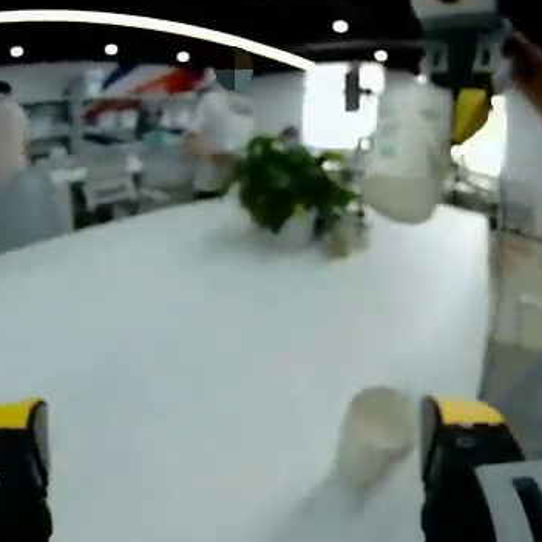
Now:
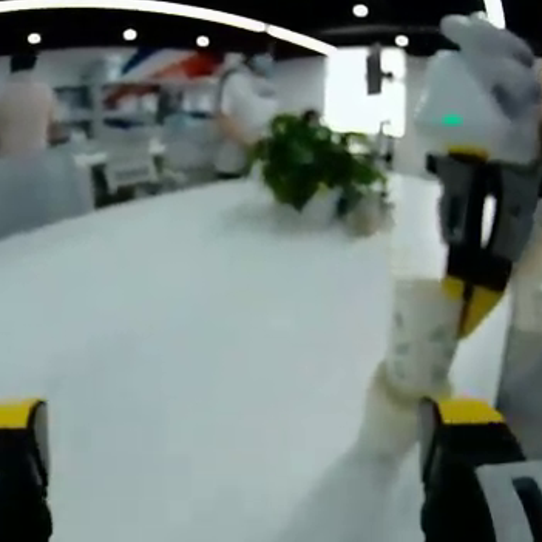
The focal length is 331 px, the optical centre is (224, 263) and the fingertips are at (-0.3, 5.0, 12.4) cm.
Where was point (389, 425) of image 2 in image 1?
[368, 447]
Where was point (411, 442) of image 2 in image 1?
[404, 450]
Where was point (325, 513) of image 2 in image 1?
[312, 526]
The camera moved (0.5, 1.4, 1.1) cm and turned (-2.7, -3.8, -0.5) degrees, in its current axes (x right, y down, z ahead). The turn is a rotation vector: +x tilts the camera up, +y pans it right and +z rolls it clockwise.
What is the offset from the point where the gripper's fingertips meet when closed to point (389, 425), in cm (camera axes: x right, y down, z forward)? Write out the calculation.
Same point in image 1: (368, 447)
Lens distortion: too large to triangulate
Depth by eye ≈ 22.4 cm
Right of the camera ≈ 13.5 cm
Down from the camera ≈ 13.4 cm
From the fingertips = (right, down, depth) - fingertips = (13.5, 13.4, 22.4) - (-0.3, 5.0, 12.4) = (13.8, 8.4, 10.0) cm
Would the fingertips close on that exact spot? no
